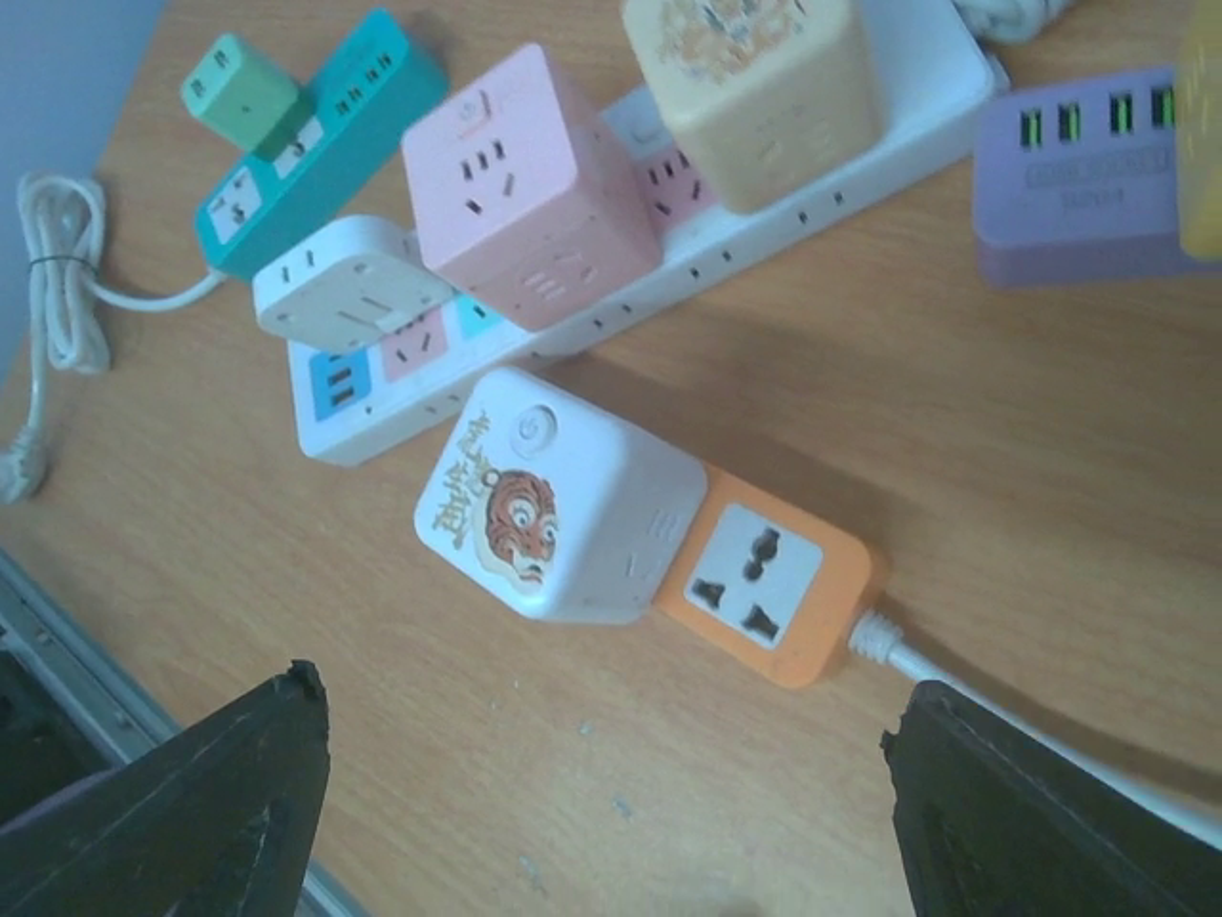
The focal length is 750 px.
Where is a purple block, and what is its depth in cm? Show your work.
Pixel: (1075, 157)
Edge pixels: (1075, 82), (1101, 279)
Size in pixels = sqrt((1101 - 1075)^2 + (279 - 82)^2) = 199 px
True size: about 5.6 cm
Distance from the camera = focal length * true size / size in pixels = 750 * 5.6 / 199 = 21.1 cm
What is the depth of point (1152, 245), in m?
0.198
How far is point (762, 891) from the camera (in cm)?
23.3
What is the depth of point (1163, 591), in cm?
20.1
